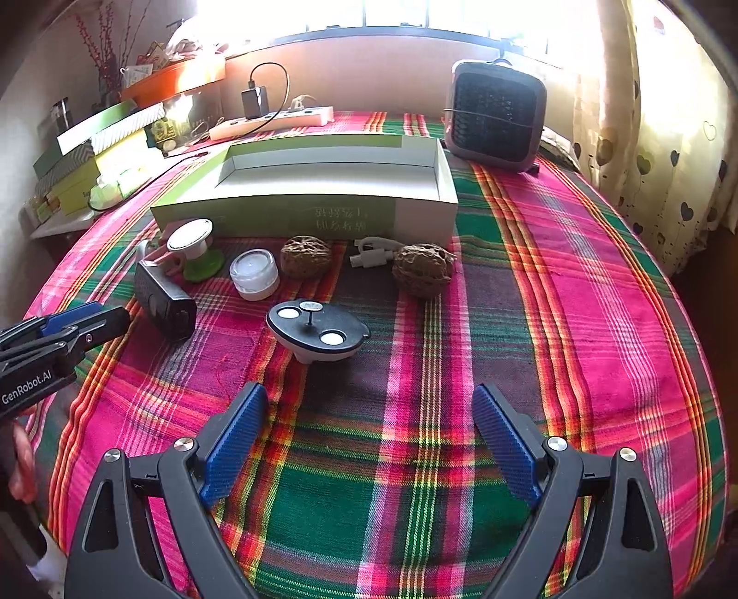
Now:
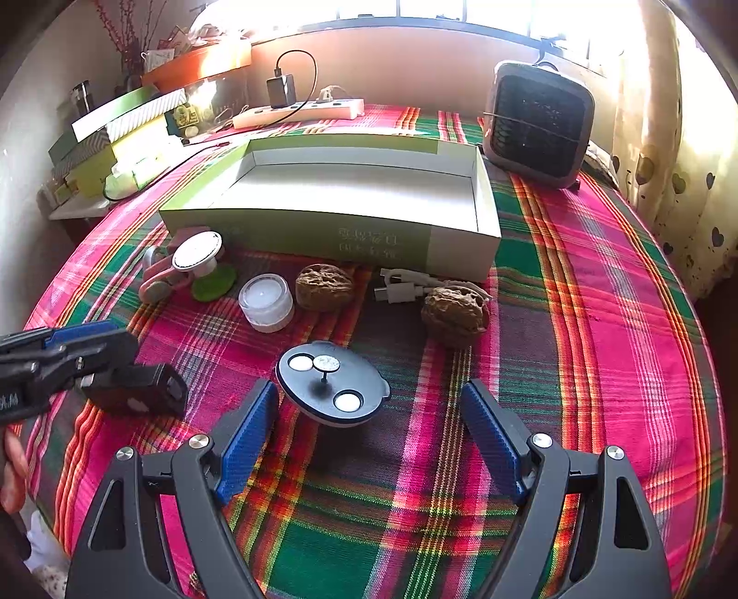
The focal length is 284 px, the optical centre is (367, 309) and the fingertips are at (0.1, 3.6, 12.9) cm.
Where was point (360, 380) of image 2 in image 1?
[342, 323]
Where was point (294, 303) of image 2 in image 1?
[280, 272]
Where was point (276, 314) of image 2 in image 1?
[263, 281]
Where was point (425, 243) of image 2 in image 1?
[392, 214]
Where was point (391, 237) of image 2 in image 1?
[362, 212]
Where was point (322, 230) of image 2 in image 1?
[301, 211]
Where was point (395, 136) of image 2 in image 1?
[363, 134]
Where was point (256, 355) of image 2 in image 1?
[246, 319]
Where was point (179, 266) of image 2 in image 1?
[174, 247]
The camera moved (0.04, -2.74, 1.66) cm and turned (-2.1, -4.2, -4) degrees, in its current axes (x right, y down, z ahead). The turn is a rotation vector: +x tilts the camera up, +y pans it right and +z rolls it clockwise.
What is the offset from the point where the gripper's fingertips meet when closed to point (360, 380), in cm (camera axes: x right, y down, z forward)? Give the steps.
Same point in image 1: (342, 323)
Lens distortion: small
Without the rotation = (342, 323) rotated by (2.1, 4.2, 4) degrees = (362, 312)
Parallax in y = 312 - 380 = -68 px
Pixels from centre = 312 - 309 = 3 px
Depth = (focal length * move down - pixels from centre * move ahead) / parallax = (284 * (-2.74) - 3 * 1.66) / (-68) = (-778.16 - 4.98) / (-68) = -783.14 / (-68) = 11.5 cm
Right of the camera = (x - centre x) * depth / focal length = (360 - 367) * 11.5 / 284 = -0.3 cm
Down from the camera = (y - centre y) * depth / focal length = (380 - 309) * 11.5 / 284 = 2.9 cm
From the fingertips = (right, down, depth) - fingertips = (-0.3, 2.9, 11.5) - (0.1, 3.6, 12.9) = (-0.4, -0.7, -1.4) cm
Between the fingers? maybe
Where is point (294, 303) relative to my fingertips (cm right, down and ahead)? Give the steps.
Same point in image 1: (280, 272)
Lens distortion: small
Without the rotation = (280, 272) rotated by (2.1, 4.2, 4) degrees = (305, 257)
Parallax in y = 257 - 303 = -46 px
Pixels from centre = 257 - 309 = -52 px
Depth = (focal length * move down - pixels from centre * move ahead) / parallax = (284 * (-2.74) - (-52) * 1.66) / (-46) = (-778.16 - (-86.32)) / (-46) = -691.84 / (-46) = 15.0 cm
Right of the camera = (x - centre x) * depth / focal length = (294 - 367) * 15.0 / 284 = -3.9 cm
Down from the camera = (y - centre y) * depth / focal length = (303 - 309) * 15.0 / 284 = -0.3 cm
From the fingertips = (right, down, depth) - fingertips = (-3.9, -0.3, 15.0) - (0.1, 3.6, 12.9) = (-4.0, -3.9, 2.1) cm
Between the fingers? no
